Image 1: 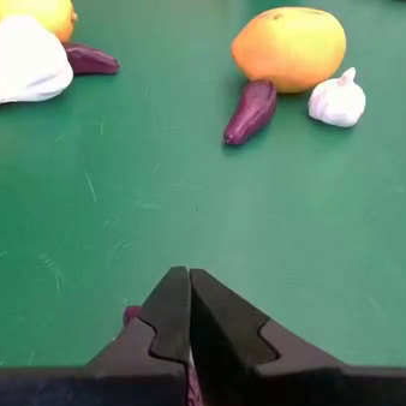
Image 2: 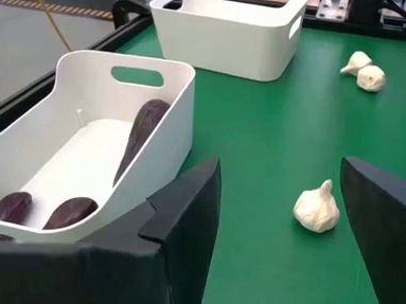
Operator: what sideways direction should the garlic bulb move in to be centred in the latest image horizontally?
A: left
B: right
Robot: A
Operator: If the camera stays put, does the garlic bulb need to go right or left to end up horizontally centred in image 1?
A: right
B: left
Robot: B
